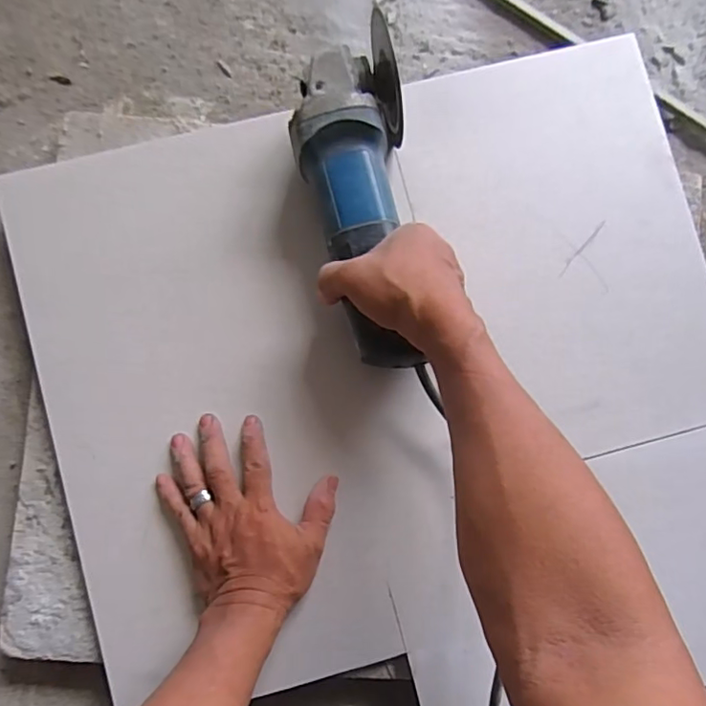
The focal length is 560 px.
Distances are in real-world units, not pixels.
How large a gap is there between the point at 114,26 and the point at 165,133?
0.13 metres

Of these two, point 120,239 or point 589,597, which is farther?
point 120,239

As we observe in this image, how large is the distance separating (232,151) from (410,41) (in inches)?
8.48

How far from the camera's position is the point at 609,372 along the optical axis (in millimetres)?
484

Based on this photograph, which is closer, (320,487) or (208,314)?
(320,487)

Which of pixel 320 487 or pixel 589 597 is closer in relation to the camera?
pixel 589 597

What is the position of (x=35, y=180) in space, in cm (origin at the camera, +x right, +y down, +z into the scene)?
(-26.6, -14.0, 52.3)

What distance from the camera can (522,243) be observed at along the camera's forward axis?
0.51 meters

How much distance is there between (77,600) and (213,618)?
0.15m

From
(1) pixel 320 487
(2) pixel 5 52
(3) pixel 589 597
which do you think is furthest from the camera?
(2) pixel 5 52

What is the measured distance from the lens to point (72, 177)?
52.6 cm

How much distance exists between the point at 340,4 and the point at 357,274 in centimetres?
33.8

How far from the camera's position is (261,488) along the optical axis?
451 mm

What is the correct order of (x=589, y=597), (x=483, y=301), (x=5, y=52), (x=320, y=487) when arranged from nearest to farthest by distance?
(x=589, y=597)
(x=320, y=487)
(x=483, y=301)
(x=5, y=52)

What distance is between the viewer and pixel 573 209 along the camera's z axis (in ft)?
1.69

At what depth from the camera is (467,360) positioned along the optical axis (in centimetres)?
34.6

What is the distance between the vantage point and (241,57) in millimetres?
597

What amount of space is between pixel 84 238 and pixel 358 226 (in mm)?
246

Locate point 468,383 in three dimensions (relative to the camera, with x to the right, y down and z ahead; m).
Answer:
(0.072, 0.021, 0.339)

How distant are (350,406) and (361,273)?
0.13 meters

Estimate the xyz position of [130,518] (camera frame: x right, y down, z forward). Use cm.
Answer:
(-18.5, 14.3, 46.7)

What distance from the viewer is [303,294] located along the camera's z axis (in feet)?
1.67

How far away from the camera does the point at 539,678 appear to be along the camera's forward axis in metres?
0.23
